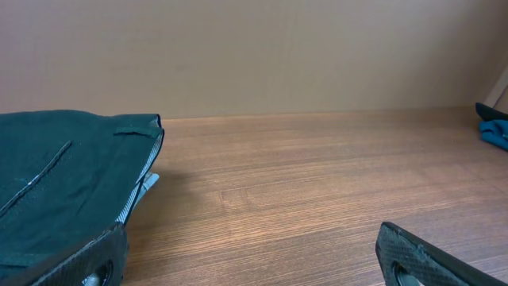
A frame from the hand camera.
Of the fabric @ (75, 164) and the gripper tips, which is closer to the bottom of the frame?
the gripper tips
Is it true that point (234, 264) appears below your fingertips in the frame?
yes
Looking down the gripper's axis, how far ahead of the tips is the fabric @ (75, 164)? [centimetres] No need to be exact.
about 16 centimetres
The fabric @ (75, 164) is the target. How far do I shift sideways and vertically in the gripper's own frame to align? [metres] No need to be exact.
0.19 metres to the left; 0.07 metres down
